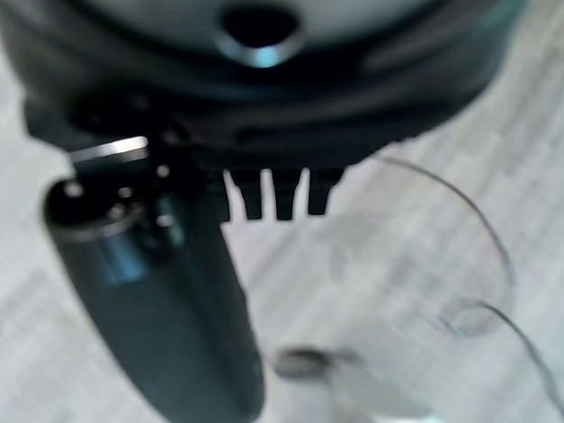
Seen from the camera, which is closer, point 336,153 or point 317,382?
point 336,153

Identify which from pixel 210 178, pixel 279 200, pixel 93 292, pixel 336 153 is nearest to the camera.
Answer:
pixel 93 292

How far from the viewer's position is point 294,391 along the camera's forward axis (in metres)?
0.55

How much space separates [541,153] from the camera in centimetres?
72.6

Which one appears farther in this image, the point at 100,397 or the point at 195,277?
the point at 100,397

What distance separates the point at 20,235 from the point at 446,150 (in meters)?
1.06

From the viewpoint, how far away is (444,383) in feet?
1.88

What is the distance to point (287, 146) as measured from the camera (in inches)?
2.21

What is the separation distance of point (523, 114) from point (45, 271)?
4.143 ft

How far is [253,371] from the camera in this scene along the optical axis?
0.06 meters

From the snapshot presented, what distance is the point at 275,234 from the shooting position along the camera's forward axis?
0.64 metres

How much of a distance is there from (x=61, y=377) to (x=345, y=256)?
650 mm

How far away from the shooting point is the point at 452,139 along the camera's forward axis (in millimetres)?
721

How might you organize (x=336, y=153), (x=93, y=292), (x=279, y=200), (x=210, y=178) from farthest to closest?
(x=279, y=200)
(x=210, y=178)
(x=336, y=153)
(x=93, y=292)

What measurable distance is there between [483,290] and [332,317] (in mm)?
360

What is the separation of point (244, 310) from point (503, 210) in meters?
0.83

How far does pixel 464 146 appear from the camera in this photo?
71.8cm

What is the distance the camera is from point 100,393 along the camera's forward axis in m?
0.53

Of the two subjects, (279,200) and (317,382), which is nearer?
(279,200)

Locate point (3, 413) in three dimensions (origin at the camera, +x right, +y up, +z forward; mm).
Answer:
(-578, -418, 525)

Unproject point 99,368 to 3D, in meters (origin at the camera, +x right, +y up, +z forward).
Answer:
(-0.373, -0.321, 0.541)

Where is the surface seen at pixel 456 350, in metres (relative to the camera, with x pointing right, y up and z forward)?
(0.385, -0.307, 0.590)

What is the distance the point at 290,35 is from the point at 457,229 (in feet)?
2.45
